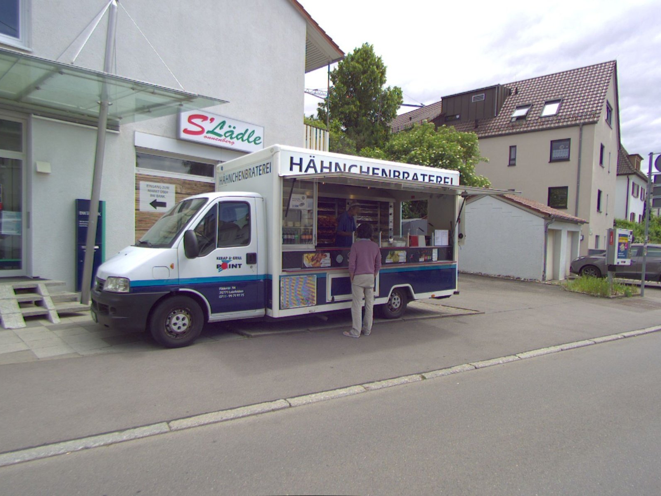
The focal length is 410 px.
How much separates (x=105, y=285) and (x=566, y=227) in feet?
67.7

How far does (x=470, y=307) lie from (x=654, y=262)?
12.1 metres

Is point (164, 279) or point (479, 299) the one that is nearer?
point (164, 279)

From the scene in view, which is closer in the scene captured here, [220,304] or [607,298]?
[220,304]

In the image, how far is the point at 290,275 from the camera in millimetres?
6067

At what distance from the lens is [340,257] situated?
6696 mm

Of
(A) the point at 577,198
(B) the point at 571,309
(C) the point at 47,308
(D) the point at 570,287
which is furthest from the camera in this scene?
(A) the point at 577,198

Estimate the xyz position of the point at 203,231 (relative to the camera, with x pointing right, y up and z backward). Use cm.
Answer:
(-211, 27, -668)

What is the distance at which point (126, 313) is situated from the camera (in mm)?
4863

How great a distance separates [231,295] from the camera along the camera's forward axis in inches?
220

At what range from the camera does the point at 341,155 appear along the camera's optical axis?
21.4 feet

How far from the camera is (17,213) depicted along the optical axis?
7538mm

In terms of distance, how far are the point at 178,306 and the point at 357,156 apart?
3587 mm

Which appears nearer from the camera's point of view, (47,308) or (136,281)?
(136,281)

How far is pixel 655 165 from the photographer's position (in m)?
12.5

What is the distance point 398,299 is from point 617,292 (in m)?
8.47

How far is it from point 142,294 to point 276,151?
257cm

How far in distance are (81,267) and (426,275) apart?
631cm

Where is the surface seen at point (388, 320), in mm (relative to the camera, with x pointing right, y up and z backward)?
(1020, -1244, -7290)

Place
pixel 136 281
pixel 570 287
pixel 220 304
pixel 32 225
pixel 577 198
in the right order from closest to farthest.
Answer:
pixel 136 281, pixel 220 304, pixel 32 225, pixel 570 287, pixel 577 198

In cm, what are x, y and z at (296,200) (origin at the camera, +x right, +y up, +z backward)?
(-53, 70, -617)

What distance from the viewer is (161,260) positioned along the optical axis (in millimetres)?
5059

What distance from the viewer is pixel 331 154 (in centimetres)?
640
